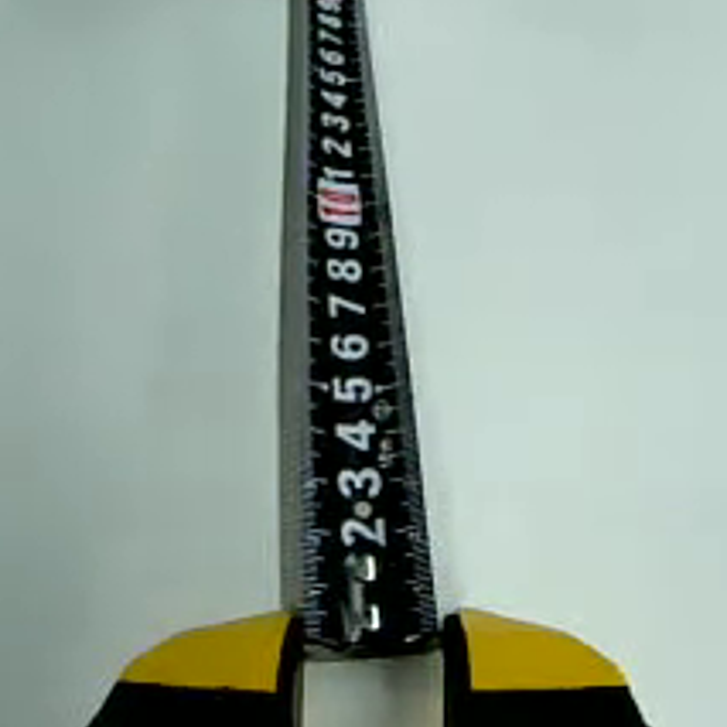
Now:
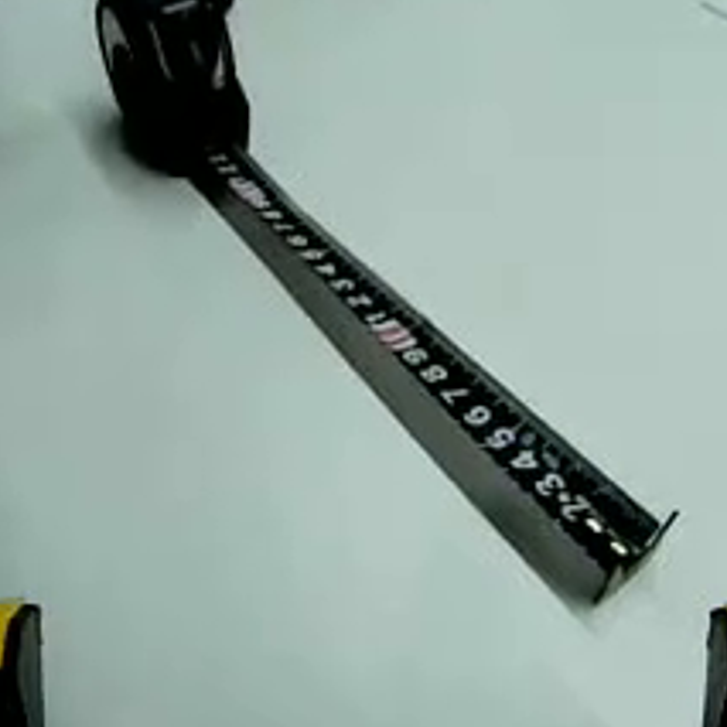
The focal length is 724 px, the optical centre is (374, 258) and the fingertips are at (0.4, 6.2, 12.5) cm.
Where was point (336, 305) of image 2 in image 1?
[305, 140]
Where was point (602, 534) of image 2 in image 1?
[361, 583]
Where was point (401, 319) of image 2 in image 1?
[365, 189]
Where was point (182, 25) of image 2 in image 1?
out of view
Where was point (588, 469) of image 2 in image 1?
[414, 493]
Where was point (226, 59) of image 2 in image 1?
out of view
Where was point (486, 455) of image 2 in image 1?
[314, 401]
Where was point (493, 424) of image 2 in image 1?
[358, 368]
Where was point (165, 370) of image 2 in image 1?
[117, 139]
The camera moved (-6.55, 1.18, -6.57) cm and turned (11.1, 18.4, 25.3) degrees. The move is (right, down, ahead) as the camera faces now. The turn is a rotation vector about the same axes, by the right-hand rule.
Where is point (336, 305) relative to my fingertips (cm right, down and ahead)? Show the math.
Match in image 1: (305, 140)
Lens distortion: small
Corrected for the turn = (305, 140) rotated by (-11.1, -18.4, -25.3) degrees = (45, 372)
Parallax in x = 45 − 336 = -291 px
Pixels from centre = 45 − 374 = -329 px
Depth = (focal length × move right − pixels from centre × move ahead) / parallax = (724 × (-6.55) − (-329) × (-6.57)) / (-291) = (-4742.2 − 2161.53) / (-291) = -6903.73 / (-291) = 23.7 cm
Right of the camera = (x − centre x) × depth / focal length = (336 − 374) × 23.7 / 724 = -1.2 cm
Down from the camera = (y − centre y) × depth / focal length = (305 − 258) × 23.7 / 724 = 1.5 cm
Offset = (right, down, depth) − fingertips = (-1.2, 1.5, 23.7) − (0.4, 6.2, 12.5) = (-1.6, -4.7, 11.2) cm
Would the fingertips close on that exact spot? no
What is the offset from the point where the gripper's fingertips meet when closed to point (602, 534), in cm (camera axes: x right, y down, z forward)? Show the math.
Match in image 1: (361, 583)
Lens distortion: noticeable, but triangulation still works here
Corrected for the turn = (361, 583) rotated by (-11.1, -18.4, -25.3) degrees = (311, 802)
Parallax in x = 311 − 602 = -291 px
Pixels from centre = 311 − 374 = -63 px
Depth = (focal length × move right − pixels from centre × move ahead) / parallax = (724 × (-6.55) − (-63) × (-6.57)) / (-291) = (-4742.2 − 413.91) / (-291) = -5156.11 / (-291) = 17.7 cm
Right of the camera ≈ 6.1 cm
Down from the camera ≈ 7.4 cm
Offset = (right, down, depth) − fingertips = (6.1, 7.4, 17.7) − (0.4, 6.2, 12.5) = (5.7, 1.2, 5.2) cm
Would the fingertips close on that exact spot? no
